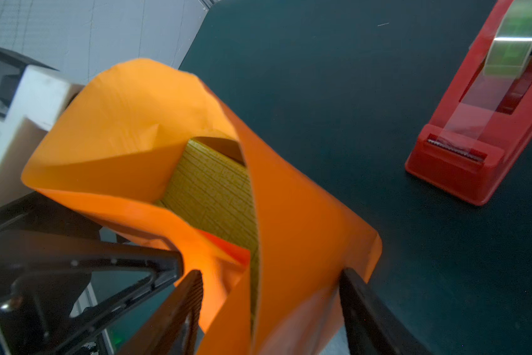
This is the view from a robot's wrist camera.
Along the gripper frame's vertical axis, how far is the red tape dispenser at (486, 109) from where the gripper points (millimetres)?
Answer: 51 up
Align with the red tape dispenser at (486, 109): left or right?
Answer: right
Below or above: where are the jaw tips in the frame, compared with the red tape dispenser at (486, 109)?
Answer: below
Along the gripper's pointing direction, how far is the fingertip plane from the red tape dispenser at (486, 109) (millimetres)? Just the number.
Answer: 81
